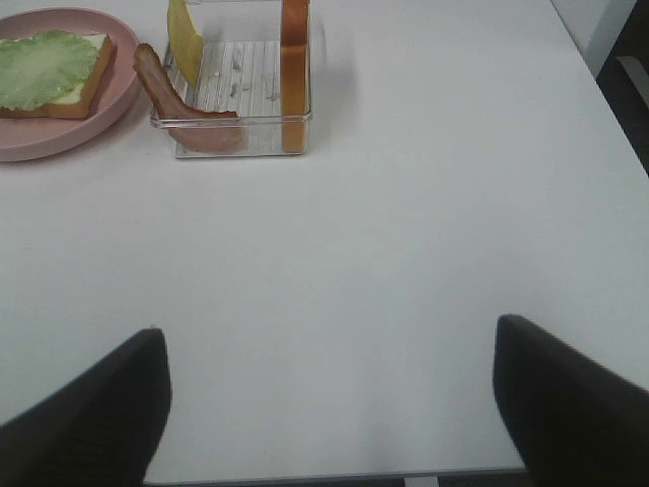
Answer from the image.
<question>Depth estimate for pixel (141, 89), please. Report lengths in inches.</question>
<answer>20.1 inches.</answer>
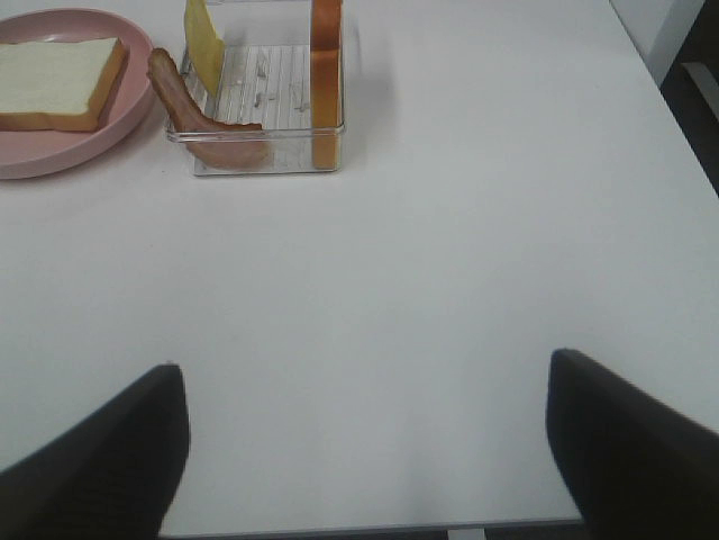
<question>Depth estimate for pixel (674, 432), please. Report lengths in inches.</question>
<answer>3.3 inches.</answer>
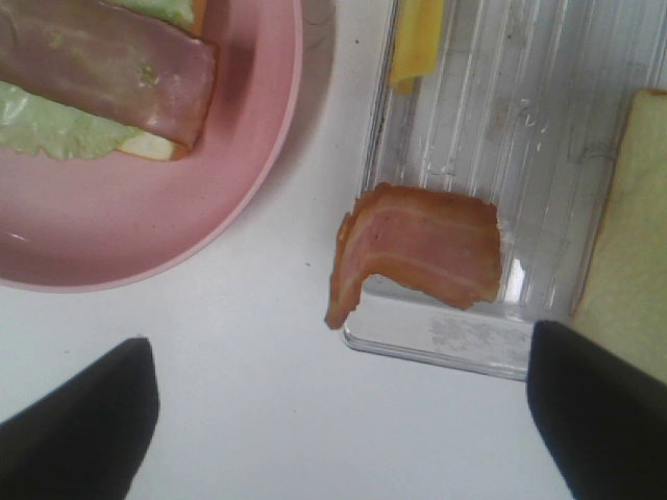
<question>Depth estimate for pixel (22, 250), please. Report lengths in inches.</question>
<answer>9.3 inches.</answer>
